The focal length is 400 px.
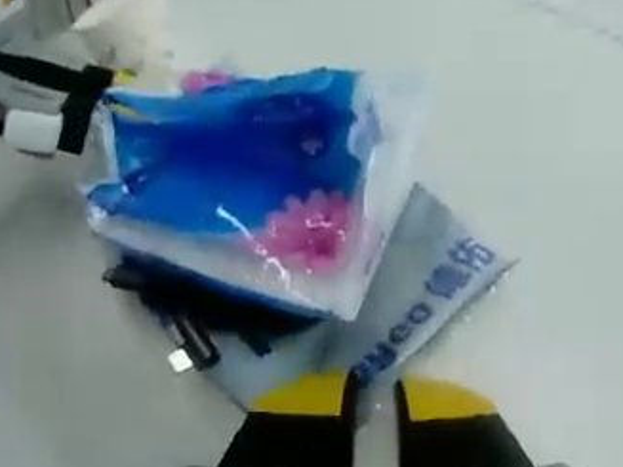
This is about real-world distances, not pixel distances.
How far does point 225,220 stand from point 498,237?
10.9 cm

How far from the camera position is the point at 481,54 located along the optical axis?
0.236 meters

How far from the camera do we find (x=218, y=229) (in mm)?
136

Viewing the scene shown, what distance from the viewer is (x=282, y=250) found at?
0.125 m

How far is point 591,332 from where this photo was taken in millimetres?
123

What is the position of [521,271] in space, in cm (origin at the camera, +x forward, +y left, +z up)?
(14.6, -8.3, -1.7)

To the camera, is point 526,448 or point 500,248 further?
point 500,248

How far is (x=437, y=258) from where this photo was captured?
5.54 inches

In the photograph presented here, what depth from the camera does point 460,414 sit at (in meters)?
0.085

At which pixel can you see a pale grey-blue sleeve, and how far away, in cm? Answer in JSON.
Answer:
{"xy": [399, 302], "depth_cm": 13.5}

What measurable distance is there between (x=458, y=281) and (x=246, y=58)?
0.787 ft

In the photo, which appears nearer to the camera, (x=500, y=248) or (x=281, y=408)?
(x=281, y=408)

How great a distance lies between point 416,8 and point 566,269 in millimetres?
254

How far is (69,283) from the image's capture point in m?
0.194

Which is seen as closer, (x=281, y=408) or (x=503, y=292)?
(x=281, y=408)

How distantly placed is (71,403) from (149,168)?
0.378 ft

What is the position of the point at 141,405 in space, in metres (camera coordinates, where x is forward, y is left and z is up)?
(0.148, 0.072, -0.072)

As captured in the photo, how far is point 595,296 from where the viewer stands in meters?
0.131
